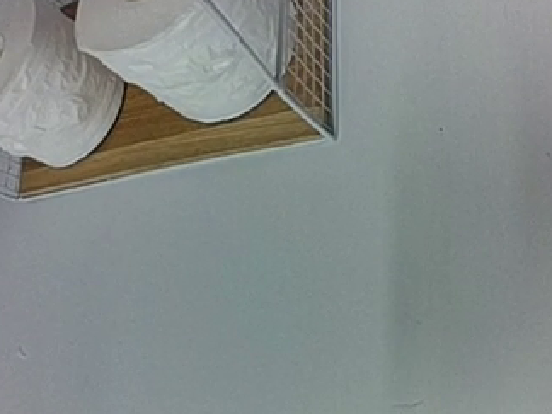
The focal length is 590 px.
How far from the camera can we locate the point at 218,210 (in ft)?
1.309

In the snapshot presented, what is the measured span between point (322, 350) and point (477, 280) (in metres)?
0.101

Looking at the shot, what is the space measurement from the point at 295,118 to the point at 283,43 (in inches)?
2.06

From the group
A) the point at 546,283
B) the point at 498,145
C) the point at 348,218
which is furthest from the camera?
the point at 348,218

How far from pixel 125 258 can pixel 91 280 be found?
0.038m

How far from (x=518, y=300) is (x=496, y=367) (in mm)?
39

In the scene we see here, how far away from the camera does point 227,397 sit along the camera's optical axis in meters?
0.362

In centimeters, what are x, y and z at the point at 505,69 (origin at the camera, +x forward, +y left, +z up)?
(33.3, -13.8, 8.7)

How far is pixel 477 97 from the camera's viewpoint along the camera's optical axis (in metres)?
0.337

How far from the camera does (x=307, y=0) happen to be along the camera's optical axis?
39.3 centimetres

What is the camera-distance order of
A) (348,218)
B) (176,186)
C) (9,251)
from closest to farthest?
(348,218) < (176,186) < (9,251)

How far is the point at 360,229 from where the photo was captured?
0.350 m

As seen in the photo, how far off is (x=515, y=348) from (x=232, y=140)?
0.738 feet

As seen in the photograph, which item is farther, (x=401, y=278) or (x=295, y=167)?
(x=295, y=167)

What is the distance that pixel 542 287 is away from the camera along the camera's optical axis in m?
0.293

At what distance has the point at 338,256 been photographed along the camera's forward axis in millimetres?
352

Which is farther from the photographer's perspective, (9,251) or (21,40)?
(9,251)

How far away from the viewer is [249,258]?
37.9cm

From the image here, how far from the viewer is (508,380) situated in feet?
0.945

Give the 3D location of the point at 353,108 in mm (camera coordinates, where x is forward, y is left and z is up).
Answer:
(373, -49, 64)

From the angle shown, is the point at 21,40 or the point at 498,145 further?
the point at 21,40

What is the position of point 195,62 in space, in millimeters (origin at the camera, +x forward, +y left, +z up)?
(332, 47, 84)

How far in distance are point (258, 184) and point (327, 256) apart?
0.235 ft
